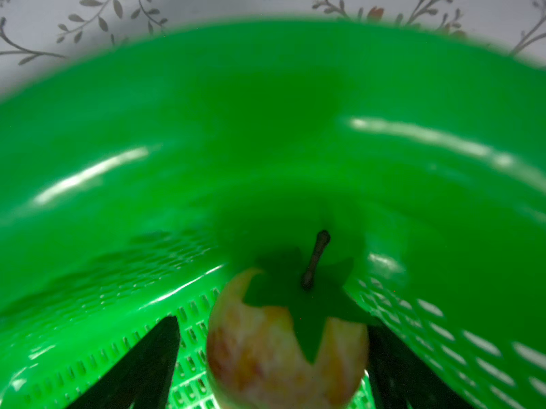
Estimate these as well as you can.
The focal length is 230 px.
Tell me the distance from the camera to the red strawberry at 275,353. [centimeters] 7.0
Tell me the distance from the camera to pixel 247,306. [centimeters] 7.7
Tell me the distance from the camera to pixel 77,60. [centimeters] 11.7
Tell me the distance from the camera to pixel 50,30. [centimeters] 11.6
Tell me the distance from the camera to pixel 543,35. [centimeters] 11.8
